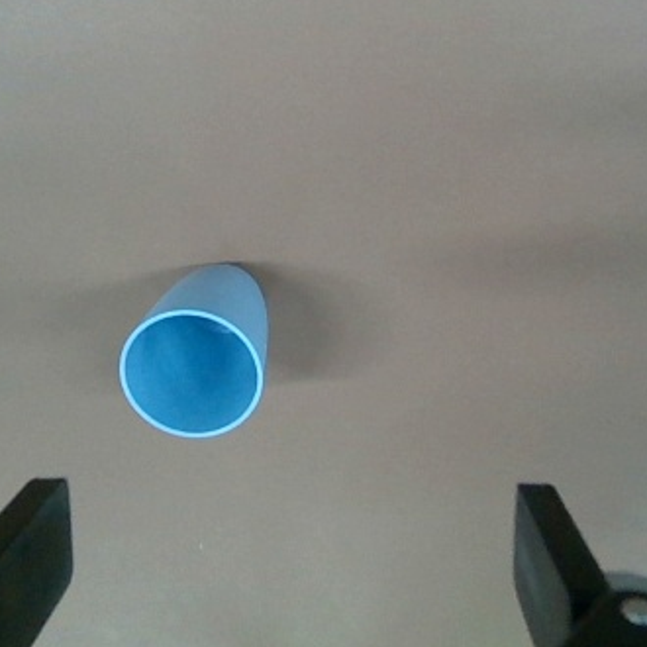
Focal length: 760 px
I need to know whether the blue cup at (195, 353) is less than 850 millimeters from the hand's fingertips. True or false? True.
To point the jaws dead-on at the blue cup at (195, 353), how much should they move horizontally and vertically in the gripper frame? Left 87 millimeters, down 61 millimeters.
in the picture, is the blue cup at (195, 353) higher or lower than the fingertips Higher.
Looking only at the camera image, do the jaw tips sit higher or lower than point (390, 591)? Higher.
